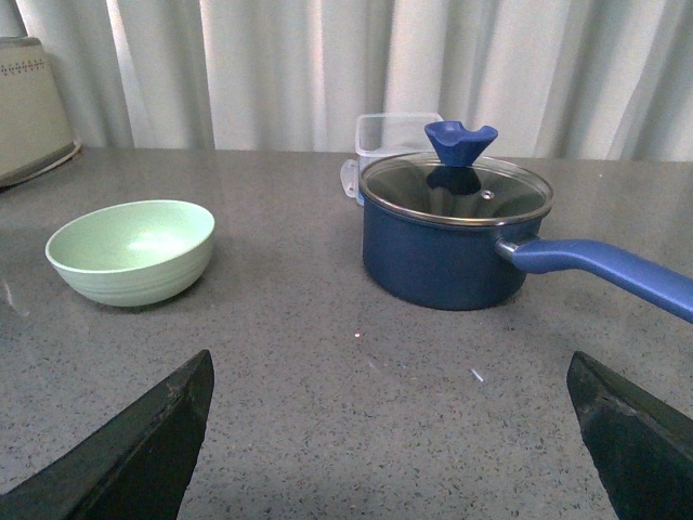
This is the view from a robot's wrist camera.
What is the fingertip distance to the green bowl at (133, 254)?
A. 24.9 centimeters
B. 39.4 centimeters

B.

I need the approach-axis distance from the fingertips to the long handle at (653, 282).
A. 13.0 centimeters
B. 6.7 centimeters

A.

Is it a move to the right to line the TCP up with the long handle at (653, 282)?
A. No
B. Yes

B.

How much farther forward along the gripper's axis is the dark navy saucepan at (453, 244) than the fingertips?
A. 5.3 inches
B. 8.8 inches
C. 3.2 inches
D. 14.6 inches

B.

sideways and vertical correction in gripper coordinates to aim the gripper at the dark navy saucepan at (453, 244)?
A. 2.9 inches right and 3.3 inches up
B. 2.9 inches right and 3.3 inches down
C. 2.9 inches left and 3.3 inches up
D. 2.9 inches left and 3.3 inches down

B.

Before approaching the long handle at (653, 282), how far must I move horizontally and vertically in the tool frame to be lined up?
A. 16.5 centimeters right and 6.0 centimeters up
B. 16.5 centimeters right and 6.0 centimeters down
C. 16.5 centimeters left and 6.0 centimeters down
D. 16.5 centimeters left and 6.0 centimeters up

B.

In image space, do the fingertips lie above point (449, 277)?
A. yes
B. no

B.

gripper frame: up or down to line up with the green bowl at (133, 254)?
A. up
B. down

B.

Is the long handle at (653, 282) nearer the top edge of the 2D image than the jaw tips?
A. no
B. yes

B.

